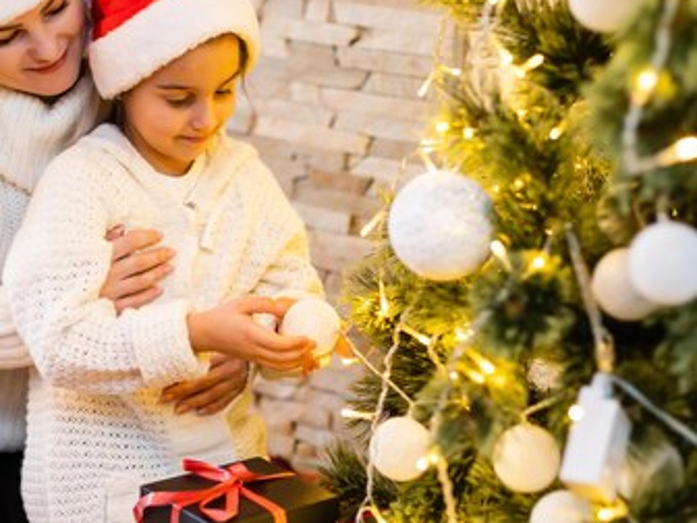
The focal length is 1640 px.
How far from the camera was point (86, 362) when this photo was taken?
5.56 feet

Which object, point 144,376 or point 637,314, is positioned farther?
point 144,376

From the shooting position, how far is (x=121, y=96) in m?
1.82

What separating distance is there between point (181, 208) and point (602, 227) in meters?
0.65

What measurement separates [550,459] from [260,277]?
0.60 m

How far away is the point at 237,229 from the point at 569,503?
65 cm

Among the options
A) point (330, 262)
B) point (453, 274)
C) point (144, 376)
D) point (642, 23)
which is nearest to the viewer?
point (642, 23)

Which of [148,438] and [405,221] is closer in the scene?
[405,221]

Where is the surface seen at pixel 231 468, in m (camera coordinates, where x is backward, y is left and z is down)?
(-1.71, 0.12, 0.22)

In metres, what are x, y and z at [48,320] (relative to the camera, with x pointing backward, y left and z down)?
(-1.71, 0.32, 0.06)

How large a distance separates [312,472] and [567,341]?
137 cm

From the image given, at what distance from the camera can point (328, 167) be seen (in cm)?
257

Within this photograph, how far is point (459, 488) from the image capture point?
1525mm

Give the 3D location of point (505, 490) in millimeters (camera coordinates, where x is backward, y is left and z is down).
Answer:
(-1478, -140, 206)

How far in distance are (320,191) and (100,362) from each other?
94 cm

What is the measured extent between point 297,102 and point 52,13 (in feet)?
2.60

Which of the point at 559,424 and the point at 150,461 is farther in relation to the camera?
the point at 150,461

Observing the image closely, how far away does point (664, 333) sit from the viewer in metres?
1.35

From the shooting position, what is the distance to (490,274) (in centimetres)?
132

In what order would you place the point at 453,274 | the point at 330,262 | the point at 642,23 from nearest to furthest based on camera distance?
the point at 642,23 → the point at 453,274 → the point at 330,262

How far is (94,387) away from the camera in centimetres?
172

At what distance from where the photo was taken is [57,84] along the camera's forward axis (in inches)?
72.8

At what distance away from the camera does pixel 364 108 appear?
2.52 meters
